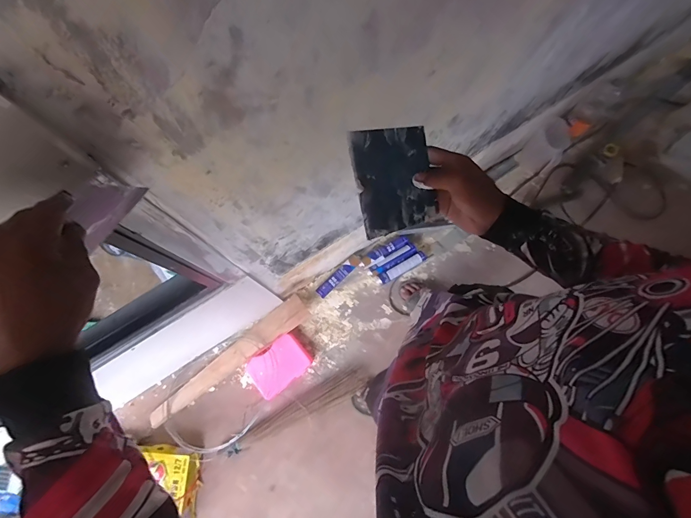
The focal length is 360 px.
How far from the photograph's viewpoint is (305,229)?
898 millimetres

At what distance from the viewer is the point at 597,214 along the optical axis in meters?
1.662

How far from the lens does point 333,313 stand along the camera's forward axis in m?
1.443

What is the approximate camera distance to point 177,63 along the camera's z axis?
0.330m

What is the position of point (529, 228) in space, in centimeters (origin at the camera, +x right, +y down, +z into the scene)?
(22.7, -3.8, 43.9)

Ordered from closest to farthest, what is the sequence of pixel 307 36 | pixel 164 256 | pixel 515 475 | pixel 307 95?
1. pixel 515 475
2. pixel 307 36
3. pixel 307 95
4. pixel 164 256

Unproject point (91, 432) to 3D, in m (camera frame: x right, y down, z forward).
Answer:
(-0.195, 0.133, 0.273)

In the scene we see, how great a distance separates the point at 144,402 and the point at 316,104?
1.339 metres

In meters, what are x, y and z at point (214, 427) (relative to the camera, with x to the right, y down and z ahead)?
(-0.498, 0.640, 1.357)

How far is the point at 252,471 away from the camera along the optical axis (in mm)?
1301

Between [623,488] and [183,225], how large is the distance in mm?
575

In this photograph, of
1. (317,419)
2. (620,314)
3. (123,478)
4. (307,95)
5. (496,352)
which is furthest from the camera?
(317,419)

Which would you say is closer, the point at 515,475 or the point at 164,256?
the point at 515,475

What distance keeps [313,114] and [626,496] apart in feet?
1.686

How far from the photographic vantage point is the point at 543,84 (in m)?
1.114

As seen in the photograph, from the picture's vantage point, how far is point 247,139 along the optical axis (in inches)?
18.90

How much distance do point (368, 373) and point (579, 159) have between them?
135.9cm

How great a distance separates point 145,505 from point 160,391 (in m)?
1.258

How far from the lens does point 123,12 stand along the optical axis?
0.271 metres

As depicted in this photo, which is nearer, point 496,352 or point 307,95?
point 496,352

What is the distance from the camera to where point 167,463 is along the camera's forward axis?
1.237 meters

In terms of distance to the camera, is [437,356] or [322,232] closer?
[437,356]

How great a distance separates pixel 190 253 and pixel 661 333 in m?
0.642
